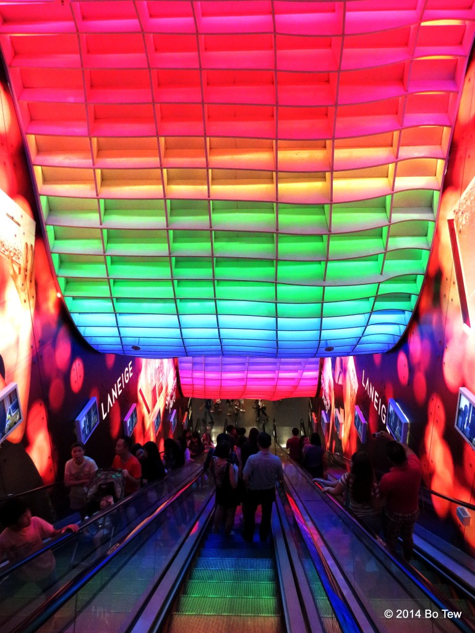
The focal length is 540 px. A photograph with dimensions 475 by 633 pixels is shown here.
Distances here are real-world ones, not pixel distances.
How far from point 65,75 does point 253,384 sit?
18.0m

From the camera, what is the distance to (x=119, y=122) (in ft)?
26.7

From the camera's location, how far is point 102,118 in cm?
815

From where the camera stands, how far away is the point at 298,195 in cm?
892

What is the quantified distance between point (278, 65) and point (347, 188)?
2.52 meters

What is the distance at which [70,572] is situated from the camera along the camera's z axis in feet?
13.0

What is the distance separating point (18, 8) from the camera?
6.84 metres

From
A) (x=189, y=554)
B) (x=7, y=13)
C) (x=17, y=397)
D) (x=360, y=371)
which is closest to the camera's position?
(x=189, y=554)

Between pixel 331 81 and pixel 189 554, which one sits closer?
pixel 189 554

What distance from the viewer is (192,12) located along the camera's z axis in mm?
6859

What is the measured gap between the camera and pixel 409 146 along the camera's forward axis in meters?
8.34

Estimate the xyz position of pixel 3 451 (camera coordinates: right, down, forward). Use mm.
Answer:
(-3293, 1901, 7559)

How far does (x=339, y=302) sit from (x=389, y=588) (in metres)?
8.06

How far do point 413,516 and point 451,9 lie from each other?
236 inches

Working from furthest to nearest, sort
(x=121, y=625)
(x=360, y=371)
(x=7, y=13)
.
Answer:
(x=360, y=371)
(x=7, y=13)
(x=121, y=625)

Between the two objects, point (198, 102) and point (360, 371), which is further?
point (360, 371)

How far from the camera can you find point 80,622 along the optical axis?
3281 mm

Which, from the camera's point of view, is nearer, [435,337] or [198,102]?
[198,102]

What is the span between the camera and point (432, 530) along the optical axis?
245 inches

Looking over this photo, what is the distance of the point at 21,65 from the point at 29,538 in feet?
19.9

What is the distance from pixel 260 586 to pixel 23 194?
22.0 ft

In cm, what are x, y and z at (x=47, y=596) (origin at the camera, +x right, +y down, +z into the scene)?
(-120, 178, 341)

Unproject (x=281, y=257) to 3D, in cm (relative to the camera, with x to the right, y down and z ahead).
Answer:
(81, -108, 985)
